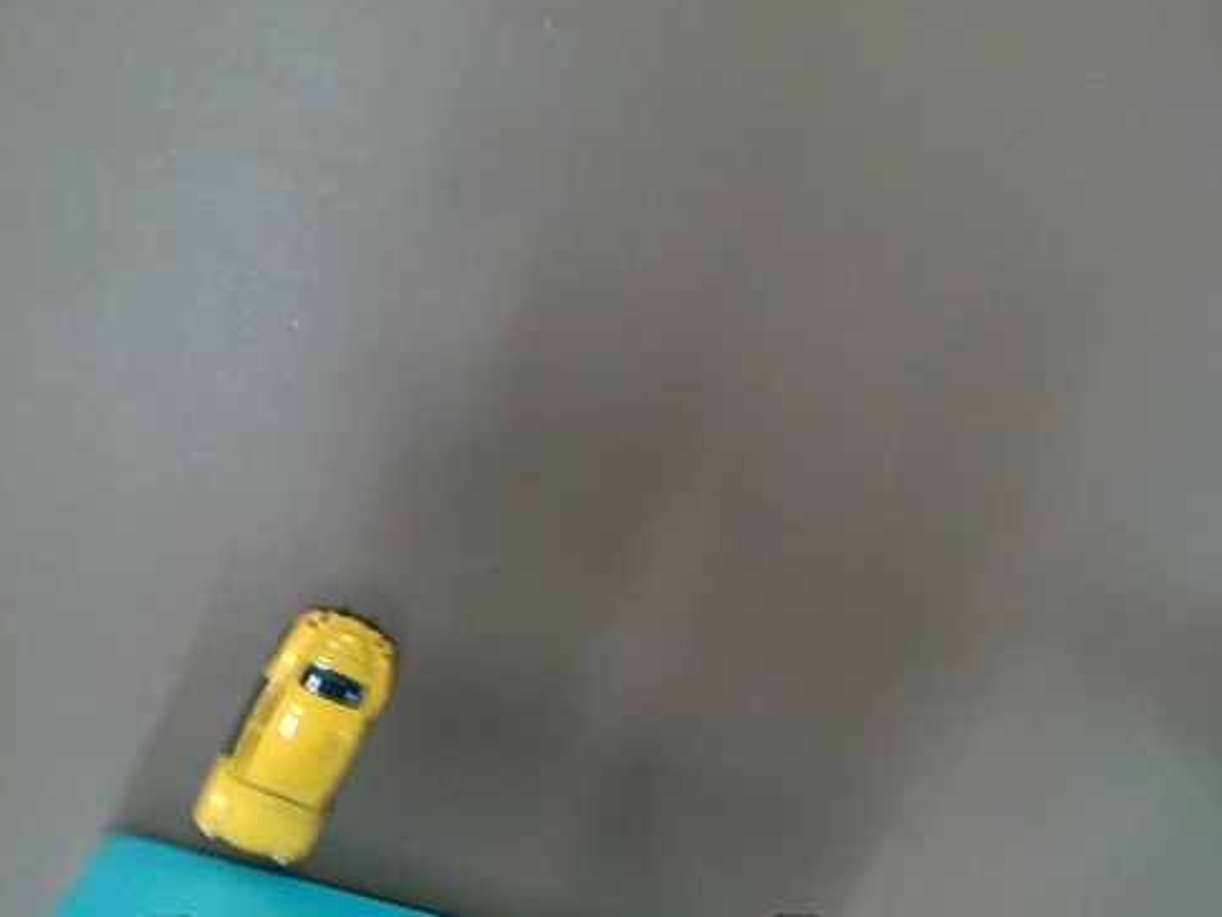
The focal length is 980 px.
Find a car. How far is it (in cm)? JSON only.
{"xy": [301, 736], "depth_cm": 37.6}
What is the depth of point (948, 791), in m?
0.48
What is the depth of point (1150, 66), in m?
0.41
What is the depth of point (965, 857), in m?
0.49
